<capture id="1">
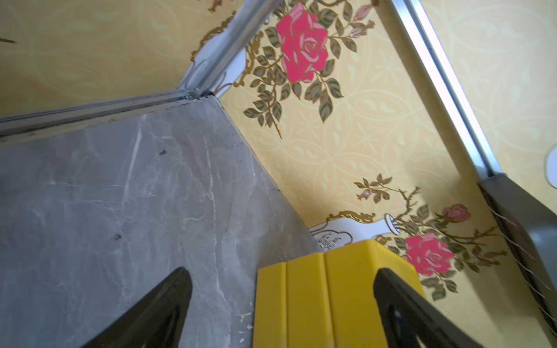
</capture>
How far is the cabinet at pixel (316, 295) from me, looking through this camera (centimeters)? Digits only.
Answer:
26.2
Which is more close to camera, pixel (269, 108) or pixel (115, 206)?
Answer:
pixel (115, 206)
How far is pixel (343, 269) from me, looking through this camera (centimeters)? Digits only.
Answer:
25.1
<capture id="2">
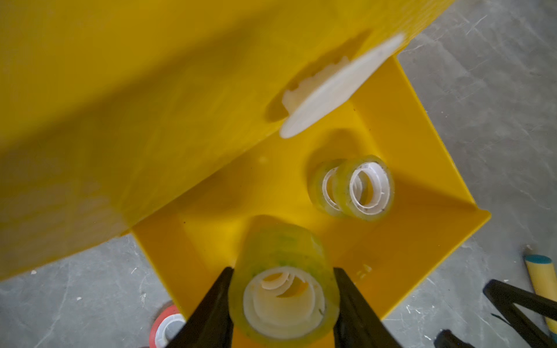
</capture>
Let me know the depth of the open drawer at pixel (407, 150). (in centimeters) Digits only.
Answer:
16.4
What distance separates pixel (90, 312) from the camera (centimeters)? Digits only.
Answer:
20.3
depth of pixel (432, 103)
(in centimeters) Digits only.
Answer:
30.7
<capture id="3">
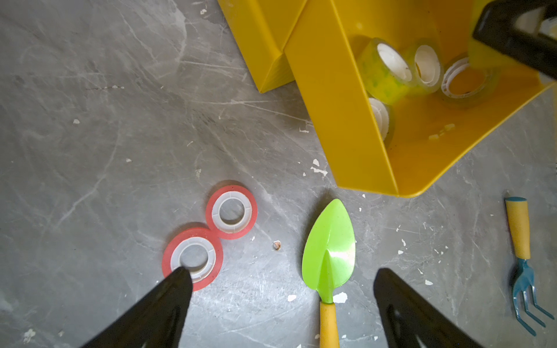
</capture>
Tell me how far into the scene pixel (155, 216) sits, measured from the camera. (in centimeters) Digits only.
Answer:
18.6
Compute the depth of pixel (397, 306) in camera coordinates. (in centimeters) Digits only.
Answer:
7.7
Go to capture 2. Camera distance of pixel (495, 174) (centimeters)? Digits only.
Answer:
31.2
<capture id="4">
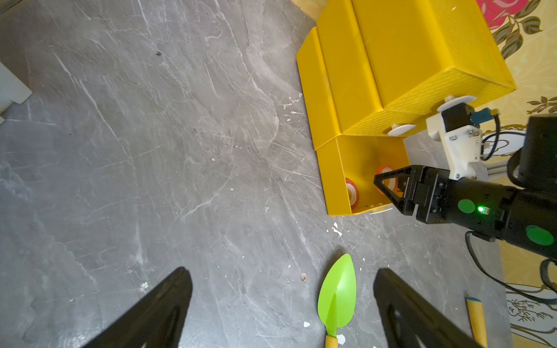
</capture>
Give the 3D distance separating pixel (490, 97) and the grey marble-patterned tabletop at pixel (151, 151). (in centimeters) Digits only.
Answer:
46.6
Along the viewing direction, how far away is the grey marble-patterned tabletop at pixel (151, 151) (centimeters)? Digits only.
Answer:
25.9
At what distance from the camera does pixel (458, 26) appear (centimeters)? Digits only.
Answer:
21.8
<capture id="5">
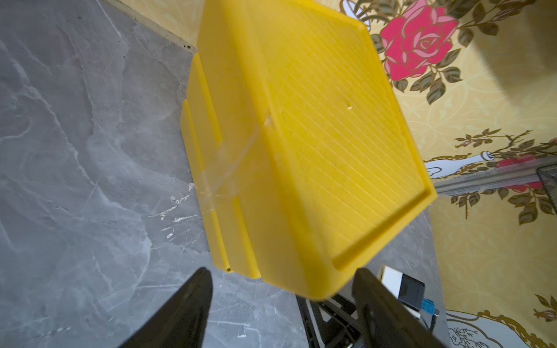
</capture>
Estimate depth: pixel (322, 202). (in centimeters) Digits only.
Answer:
12.7
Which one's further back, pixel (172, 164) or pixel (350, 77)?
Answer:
pixel (172, 164)
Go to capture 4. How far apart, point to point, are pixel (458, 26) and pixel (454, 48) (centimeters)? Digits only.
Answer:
4.6
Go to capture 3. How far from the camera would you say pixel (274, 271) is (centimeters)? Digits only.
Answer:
21.9
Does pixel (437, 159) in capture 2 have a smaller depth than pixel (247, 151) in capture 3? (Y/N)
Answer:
Y.
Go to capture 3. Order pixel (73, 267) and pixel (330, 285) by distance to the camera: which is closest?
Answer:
pixel (73, 267)
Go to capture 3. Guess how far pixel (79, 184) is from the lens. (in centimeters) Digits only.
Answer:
16.9
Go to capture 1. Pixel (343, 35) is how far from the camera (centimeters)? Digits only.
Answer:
36.8
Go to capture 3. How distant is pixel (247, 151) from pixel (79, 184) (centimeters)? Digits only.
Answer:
15.1
